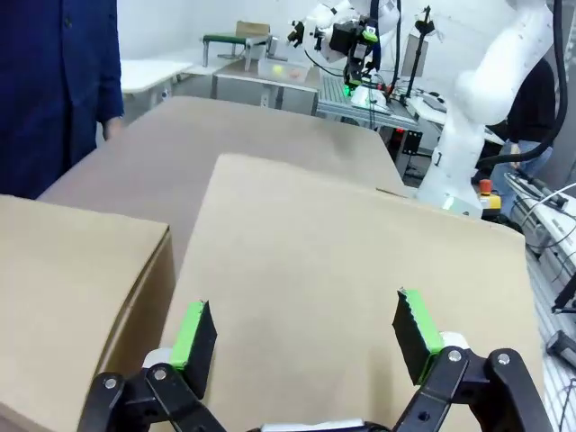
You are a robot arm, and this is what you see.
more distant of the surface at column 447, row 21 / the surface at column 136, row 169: The surface at column 447, row 21.
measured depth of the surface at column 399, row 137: 1.975 m.
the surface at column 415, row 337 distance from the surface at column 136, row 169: 0.507 m.
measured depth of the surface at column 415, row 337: 0.109 m.
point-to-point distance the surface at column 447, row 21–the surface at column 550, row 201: 2.519 m.
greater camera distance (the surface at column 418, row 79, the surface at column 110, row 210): The surface at column 418, row 79.
